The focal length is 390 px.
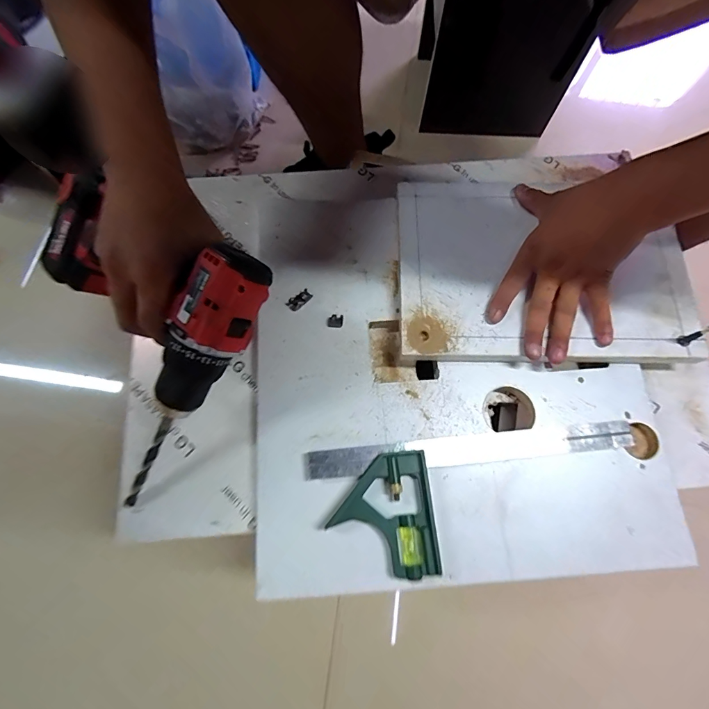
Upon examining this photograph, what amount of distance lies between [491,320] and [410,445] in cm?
14.6

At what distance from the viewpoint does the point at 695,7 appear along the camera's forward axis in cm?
43.1

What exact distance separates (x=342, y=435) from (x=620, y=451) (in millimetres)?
263

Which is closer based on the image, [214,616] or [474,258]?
[474,258]

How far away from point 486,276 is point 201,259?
274 mm

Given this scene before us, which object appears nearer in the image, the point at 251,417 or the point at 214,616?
the point at 251,417

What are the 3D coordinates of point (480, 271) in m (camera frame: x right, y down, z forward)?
(0.131, -0.086, 0.408)

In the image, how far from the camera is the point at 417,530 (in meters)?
0.341

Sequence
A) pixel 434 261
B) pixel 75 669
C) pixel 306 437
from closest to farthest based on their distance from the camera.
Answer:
pixel 306 437 → pixel 434 261 → pixel 75 669

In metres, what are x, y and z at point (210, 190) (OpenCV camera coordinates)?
(-0.173, -0.196, 0.468)

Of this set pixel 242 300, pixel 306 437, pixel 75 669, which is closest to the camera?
pixel 242 300

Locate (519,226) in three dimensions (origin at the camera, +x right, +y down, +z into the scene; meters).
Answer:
(0.178, -0.138, 0.421)

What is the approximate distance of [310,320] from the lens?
0.407 meters

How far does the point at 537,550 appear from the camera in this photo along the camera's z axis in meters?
0.346

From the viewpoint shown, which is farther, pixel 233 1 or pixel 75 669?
pixel 75 669

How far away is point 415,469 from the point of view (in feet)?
1.155

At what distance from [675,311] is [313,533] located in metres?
0.413

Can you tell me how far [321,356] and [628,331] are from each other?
302 millimetres

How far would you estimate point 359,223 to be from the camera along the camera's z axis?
0.441 meters

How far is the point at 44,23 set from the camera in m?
0.513

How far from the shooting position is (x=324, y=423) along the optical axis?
37.4 cm

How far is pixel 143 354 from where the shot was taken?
41.0cm

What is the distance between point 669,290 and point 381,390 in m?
0.310
